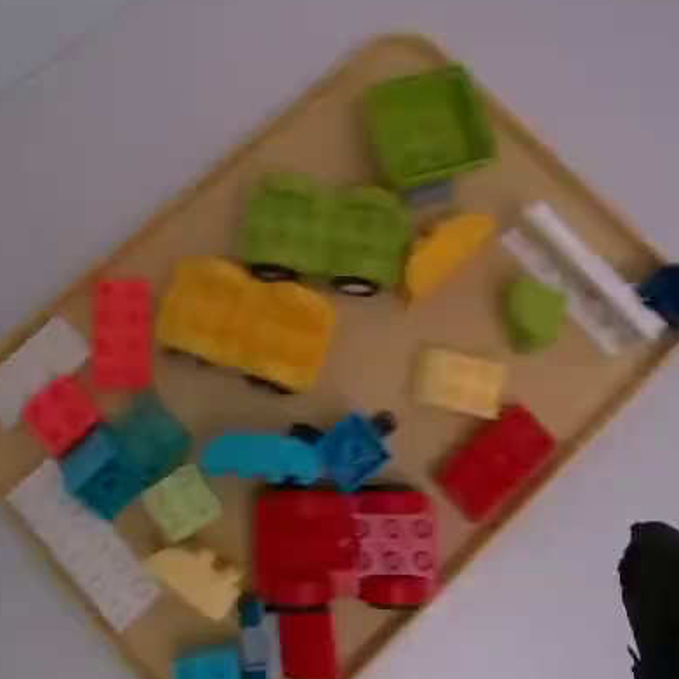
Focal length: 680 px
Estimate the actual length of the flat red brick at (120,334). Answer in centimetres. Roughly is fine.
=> It's 7cm long.
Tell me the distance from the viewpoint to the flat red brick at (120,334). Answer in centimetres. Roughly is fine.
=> Roughly 39cm.
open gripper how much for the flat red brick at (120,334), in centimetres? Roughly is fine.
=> I'd put it at 3cm.
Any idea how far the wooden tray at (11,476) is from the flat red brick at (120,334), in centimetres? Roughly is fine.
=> Estimated: 10cm.
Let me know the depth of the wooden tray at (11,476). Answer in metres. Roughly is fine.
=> I'd estimate 0.38m.
